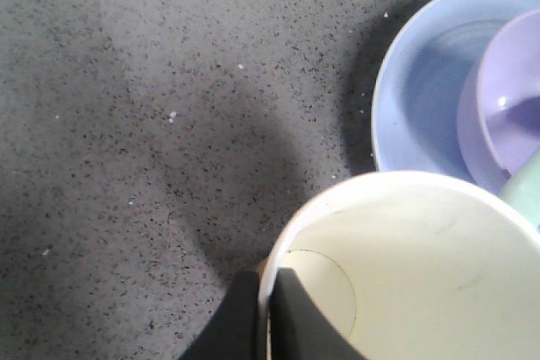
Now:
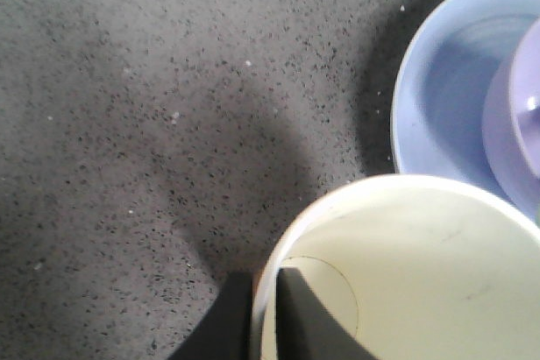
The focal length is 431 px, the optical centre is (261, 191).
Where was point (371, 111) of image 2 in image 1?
[355, 111]
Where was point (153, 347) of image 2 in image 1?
[151, 327]
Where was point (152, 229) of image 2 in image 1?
[151, 219]
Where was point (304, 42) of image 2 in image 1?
[293, 47]
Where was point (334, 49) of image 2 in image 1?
[321, 53]
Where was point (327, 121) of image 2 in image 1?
[314, 120]
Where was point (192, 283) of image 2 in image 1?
[187, 269]
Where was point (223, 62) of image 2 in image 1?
[217, 66]
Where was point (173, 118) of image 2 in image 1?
[170, 117]
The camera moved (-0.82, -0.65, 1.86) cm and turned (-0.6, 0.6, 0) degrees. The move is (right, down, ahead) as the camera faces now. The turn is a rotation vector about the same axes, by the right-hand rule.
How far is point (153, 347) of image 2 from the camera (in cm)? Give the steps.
Same point in image 1: (151, 327)
Lens distortion: small
Corrected for the turn = (151, 327) rotated by (0.6, -0.6, 0) degrees = (147, 322)
Shift in y = 322 − 347 = -25 px
Pixels from centre = 322 − 191 = 131 px
Depth = (focal length × move down − pixels from centre × move ahead) ÷ shift = (431 × (-0.65) − 131 × 1.86) ÷ (-25) = (-280.15 − 243.66) ÷ (-25) = -523.81 ÷ (-25) = 21.0 cm
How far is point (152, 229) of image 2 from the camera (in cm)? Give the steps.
Same point in image 1: (151, 219)
Lens distortion: small
Corrected for the turn = (151, 219) rotated by (0.6, -0.6, 0) degrees = (146, 215)
Shift in y = 215 − 229 = -14 px
Pixels from centre = 215 − 191 = 24 px
Depth = (focal length × move down − pixels from centre × move ahead) ÷ shift = (431 × (-0.65) − 24 × 1.86) ÷ (-14) = (-280.15 − 44.64) ÷ (-14) = -324.79 ÷ (-14) = 23.2 cm
